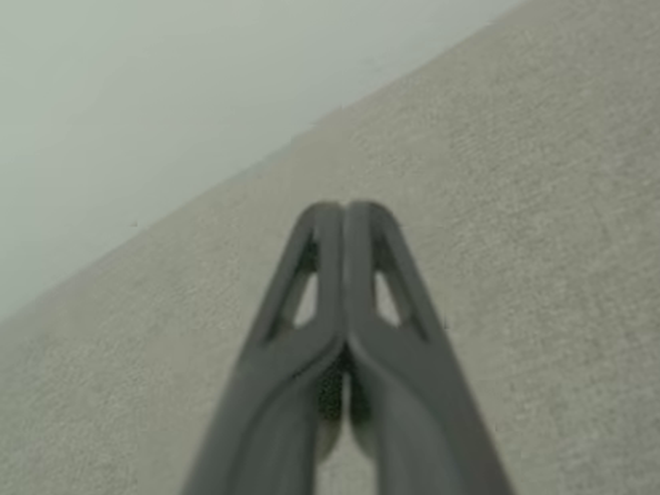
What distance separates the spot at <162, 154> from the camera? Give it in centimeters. It's roughly 76.0 centimeters from the lens.
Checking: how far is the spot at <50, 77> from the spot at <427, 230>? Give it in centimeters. Best guess: 51.9 centimeters.
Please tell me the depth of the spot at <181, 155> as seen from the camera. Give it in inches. 29.8 inches.
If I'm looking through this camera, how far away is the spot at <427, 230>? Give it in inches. It's roughly 12.9 inches from the lens.
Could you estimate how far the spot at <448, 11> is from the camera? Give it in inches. It's 25.6 inches away.
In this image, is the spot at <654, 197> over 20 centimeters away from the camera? Yes.
